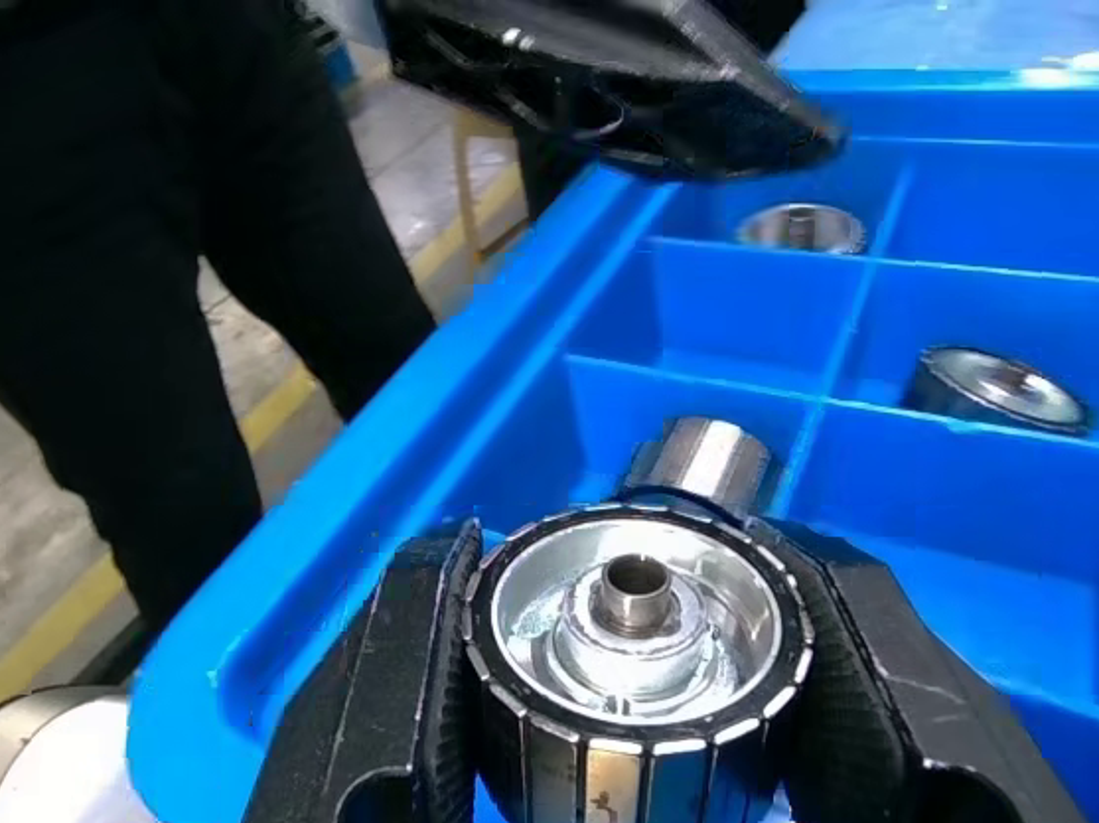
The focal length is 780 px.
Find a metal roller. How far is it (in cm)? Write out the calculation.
Position in the image: (640, 640)
Edges: (480, 689), (796, 689)
Span in the image = 796 - 480 = 316 px
Actual span ~ 3.0 cm
Depth = focal length * actual span / span in the image = 780 * 3.0 / 316 = 7.4 cm
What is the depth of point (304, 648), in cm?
12.0
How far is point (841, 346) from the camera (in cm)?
15.9
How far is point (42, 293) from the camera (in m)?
0.47
